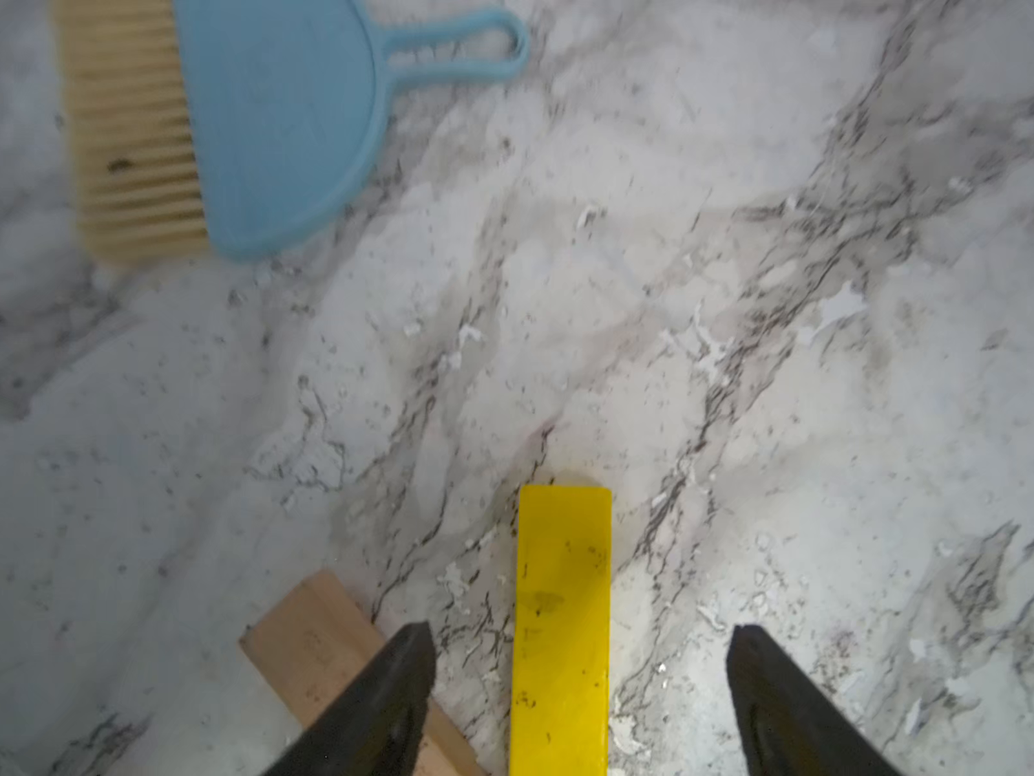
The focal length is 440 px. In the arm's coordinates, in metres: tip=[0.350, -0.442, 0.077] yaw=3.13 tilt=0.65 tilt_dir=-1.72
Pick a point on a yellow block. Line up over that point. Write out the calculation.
Yellow block: pixel (561, 626)
Going straight down, the gripper lands at: (564, 591)
Error right in the picture ≈ -0.001 m
Error up in the picture ≈ -0.010 m
Picture right, in the arm's axes = (cos(yaw), sin(yaw)) = (cos(3.13), sin(3.13)) = (-1.000, 0.012)
Picture up, in the arm's axes = (-sin(yaw), cos(yaw)) = (-0.012, -1.000)
Move = error right × picture right + error up × picture up = -0.001 × (-1.000, 0.012) + (-0.010) × (-0.012, -1.000) = (0.001, 0.010) m
New position = tip + move = (0.350, -0.442) + (0.001, 0.010) = (0.351, -0.432) m
Length of the move = √(0.001² + 0.010²) = 0.010 m
Already lined up (within 0.02 m)? 0.010 < 0.02, so yes
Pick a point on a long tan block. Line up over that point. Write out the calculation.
Long tan block: pixel (307, 645)
Going straight down, the gripper lands at: (564, 591)
Error right in the picture ≈ -0.076 m
Error up in the picture ≈ -0.013 m
Picture right, in the arm's axes = (cos(yaw), sin(yaw)) = (cos(3.13), sin(3.13)) = (-1.000, 0.012)
Picture up, in the arm's axes = (-sin(yaw), cos(yaw)) = (-0.012, -1.000)
Move = error right × picture right + error up × picture up = -0.076 × (-1.000, 0.012) + (-0.013) × (-0.012, -1.000) = (0.076, 0.012) m
New position = tip + move = (0.350, -0.442) + (0.076, 0.012) = (0.426, -0.430) m
Length of the move = √(0.076² + 0.012²) = 0.077 m
Already lined up (within 0.02 m)? 0.077 ≥ 0.02, so no
